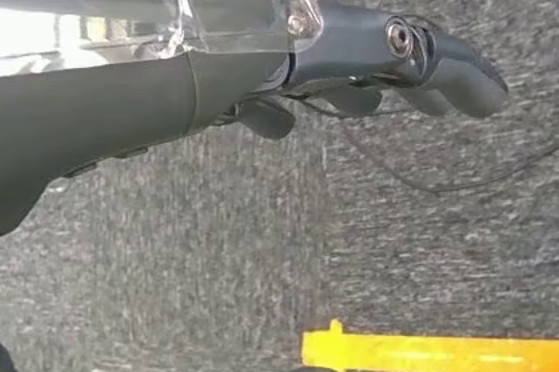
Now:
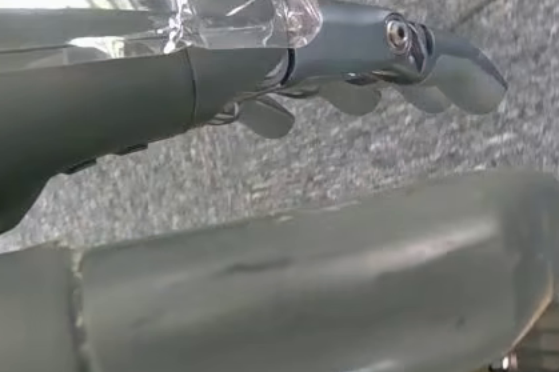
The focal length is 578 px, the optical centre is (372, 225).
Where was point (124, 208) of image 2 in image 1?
[206, 243]
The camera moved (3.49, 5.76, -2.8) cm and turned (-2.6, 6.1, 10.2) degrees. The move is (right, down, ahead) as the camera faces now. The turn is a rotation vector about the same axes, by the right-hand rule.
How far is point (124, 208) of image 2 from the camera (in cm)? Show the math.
Same point in image 1: (206, 243)
Lens distortion: small
Without the rotation = (206, 243) rotated by (2.6, -6.1, -10.2) degrees = (141, 253)
Disparity in y = 253 − 208 = 45 px
Pixels from centre = 253 − 225 = 28 px
Depth = (focal length × move down − pixels from centre × move ahead) ÷ disparity = (578 × 5.76 − 28 × (-2.8)) ÷ 45 = (3329.28 − (-78.4)) ÷ 45 = 3407.68 ÷ 45 = 75.7 cm
